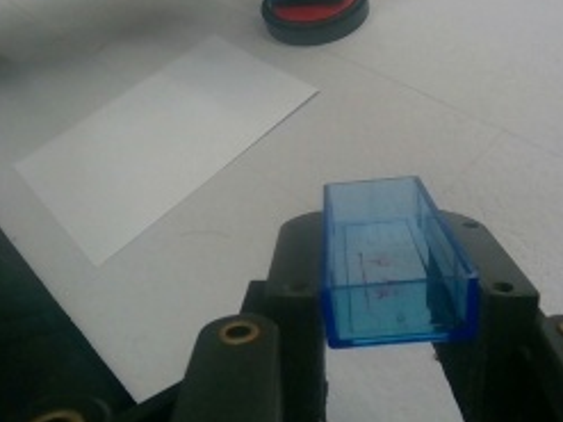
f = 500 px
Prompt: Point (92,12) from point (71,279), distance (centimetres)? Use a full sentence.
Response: The straight-line distance between point (92,12) and point (71,279) is 24.2 centimetres.

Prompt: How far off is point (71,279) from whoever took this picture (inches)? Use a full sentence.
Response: Point (71,279) lies at roughly 9.5 inches from the camera.

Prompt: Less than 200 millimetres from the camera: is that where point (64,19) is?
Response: no

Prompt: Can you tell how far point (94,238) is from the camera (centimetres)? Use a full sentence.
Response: The estimated depth of point (94,238) from the camera is 25.3 centimetres.

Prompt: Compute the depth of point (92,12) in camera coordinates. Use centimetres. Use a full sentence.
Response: The range from the camera to point (92,12) is 39.4 centimetres.

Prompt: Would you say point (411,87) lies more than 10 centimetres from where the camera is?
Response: yes

